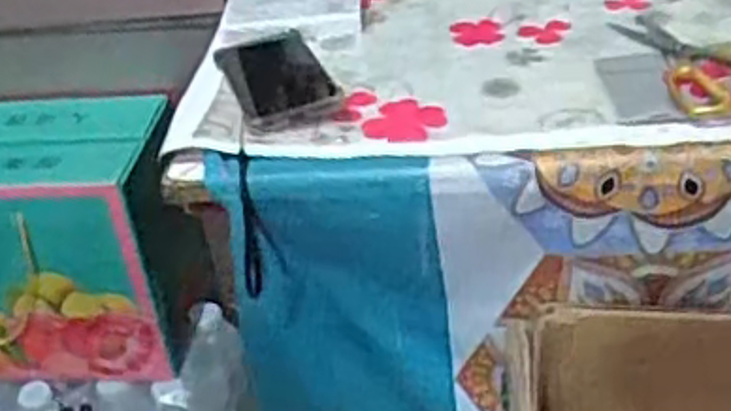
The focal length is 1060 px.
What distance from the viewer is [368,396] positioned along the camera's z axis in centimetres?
90.8

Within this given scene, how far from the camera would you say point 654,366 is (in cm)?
84.1

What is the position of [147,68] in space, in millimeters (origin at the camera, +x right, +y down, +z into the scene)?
(-216, -136, 1049)

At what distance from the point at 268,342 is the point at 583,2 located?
16.41 inches

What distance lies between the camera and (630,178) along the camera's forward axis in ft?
2.501

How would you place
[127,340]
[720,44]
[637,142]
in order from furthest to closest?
[127,340]
[720,44]
[637,142]

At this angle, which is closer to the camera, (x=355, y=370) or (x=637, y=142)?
(x=637, y=142)

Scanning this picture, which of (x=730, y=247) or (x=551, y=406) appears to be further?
(x=551, y=406)

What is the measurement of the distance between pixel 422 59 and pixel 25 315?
0.462 meters

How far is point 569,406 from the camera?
861mm

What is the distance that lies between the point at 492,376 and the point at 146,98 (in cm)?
42.5

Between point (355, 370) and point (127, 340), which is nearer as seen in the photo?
point (355, 370)

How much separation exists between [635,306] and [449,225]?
0.515 ft

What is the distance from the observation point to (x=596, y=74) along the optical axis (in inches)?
32.77

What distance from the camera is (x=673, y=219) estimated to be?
778 mm

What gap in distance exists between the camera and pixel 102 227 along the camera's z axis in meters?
0.957

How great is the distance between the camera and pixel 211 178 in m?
0.792

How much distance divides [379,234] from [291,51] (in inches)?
8.65

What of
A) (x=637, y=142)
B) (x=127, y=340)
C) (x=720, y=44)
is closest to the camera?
(x=637, y=142)

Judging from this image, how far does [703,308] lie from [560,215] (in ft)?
0.441

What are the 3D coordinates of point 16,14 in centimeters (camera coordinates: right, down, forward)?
(-33.8, -18.5, 101.7)

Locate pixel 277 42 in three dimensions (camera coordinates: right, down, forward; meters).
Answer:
(-0.078, -0.146, 0.943)

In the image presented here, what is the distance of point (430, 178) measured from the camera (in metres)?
0.779
